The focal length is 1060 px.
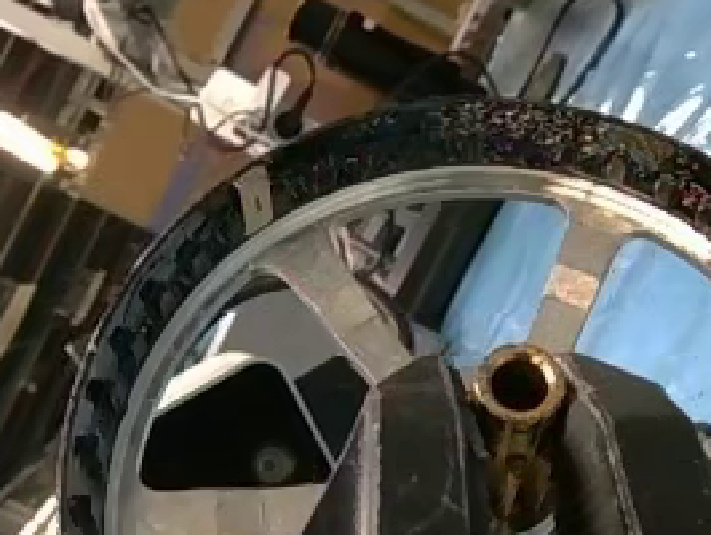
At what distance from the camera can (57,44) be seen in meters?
1.236

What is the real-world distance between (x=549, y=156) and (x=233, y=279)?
3.7cm

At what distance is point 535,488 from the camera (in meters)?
0.097

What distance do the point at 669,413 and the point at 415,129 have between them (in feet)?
0.163

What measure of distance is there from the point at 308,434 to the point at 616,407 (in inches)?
4.55

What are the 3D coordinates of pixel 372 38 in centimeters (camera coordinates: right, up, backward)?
(2.2, 25.6, -119.4)

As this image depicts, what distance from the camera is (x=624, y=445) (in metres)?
0.077

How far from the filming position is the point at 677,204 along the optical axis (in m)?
0.114

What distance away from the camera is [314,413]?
19.4 cm

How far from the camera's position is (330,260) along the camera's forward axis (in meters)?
0.116

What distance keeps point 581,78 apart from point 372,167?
852 millimetres

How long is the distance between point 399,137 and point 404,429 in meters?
0.048

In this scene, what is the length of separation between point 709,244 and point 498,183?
0.024m

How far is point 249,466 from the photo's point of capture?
0.188m

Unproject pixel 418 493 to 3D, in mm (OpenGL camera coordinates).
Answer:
(4, -16, -72)

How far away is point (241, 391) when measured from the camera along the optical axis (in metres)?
0.190

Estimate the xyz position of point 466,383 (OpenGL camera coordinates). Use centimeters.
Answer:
(1.0, -1.1, -9.5)

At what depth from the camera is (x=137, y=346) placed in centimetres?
11.7
